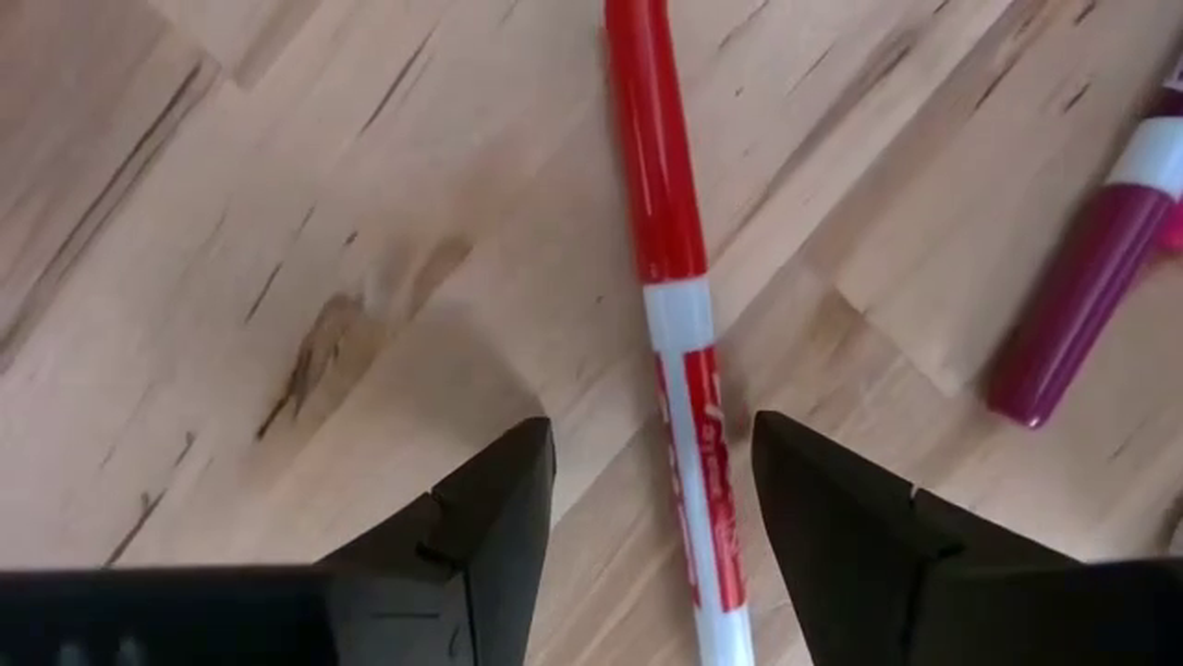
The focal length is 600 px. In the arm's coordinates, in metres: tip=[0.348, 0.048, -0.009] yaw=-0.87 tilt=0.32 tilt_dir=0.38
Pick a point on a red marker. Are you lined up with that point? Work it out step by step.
Red marker: at (671, 315)
Where the gripper would land: (662, 437)
Gap right in the picture ≈ -0.001 m
Gap up in the picture ≈ 0.023 m
Picture right, in the arm's axes = (cos(yaw), sin(yaw)) = (cos(-0.87), sin(-0.87)) = (0.645, -0.764)
Picture up, in the arm's axes = (-sin(yaw), cos(yaw)) = (0.764, 0.645)
Move = gap right × picture right + gap up × picture up = -0.001 × (0.645, -0.764) + 0.023 × (0.764, 0.645) = (0.017, 0.016) m
Target = tip + move = (0.348, 0.048) + (0.017, 0.016) = (0.365, 0.064) m
Length of the move = √(0.017² + 0.016²) = 0.023 m
Lined up (within 0.02 m)? 0.023 ≥ 0.02, so no
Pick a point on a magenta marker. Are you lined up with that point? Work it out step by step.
Magenta marker: at (1091, 278)
Where the gripper would land: (662, 437)
Gap right in the picture ≈ 0.077 m
Gap up in the picture ≈ 0.029 m
Picture right, in the arm's axes = (cos(yaw), sin(yaw)) = (cos(-0.87), sin(-0.87)) = (0.645, -0.764)
Picture up, in the arm's axes = (-sin(yaw), cos(yaw)) = (0.764, 0.645)
Move = gap right × picture right + gap up × picture up = 0.077 × (0.645, -0.764) + 0.029 × (0.764, 0.645) = (0.072, -0.040) m
Target = tip + move = (0.348, 0.048) + (0.072, -0.040) = (0.420, 0.008) m
Length of the move = √(0.072² + (-0.040)²) = 0.082 m
Lined up (within 0.02 m)? 0.082 ≥ 0.02, so no
